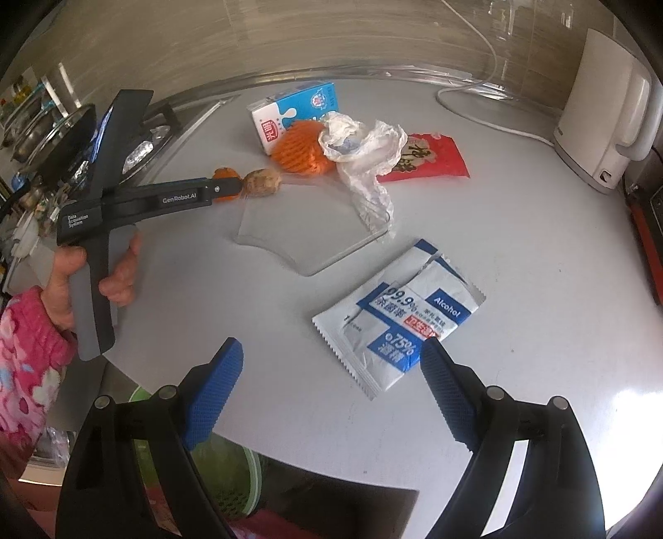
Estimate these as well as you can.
> does the camera sit more than 300 millimetres from the surface at (491, 256)
a. No
b. Yes
a.
> Looking at this photo, would you say the surface at (242, 188) is nearer to the camera than the surface at (290, 83)?
a. No
b. Yes
b.
> Depth comparison between the surface at (252, 429) and the surface at (353, 201): which is farther?
a. the surface at (353, 201)
b. the surface at (252, 429)
a.
> The surface at (290, 83) to the surface at (529, 297), how far?
a. 97 millimetres
b. 306 millimetres
c. 542 millimetres
d. 173 millimetres
c.
> Could you work out the distance between the surface at (242, 188) and the surface at (491, 256)?
a. 239 millimetres
b. 126 millimetres
a.
> In the actual world, the surface at (353, 201) is how far from the surface at (318, 269)?
a. 75 millimetres
b. 36 millimetres
a.
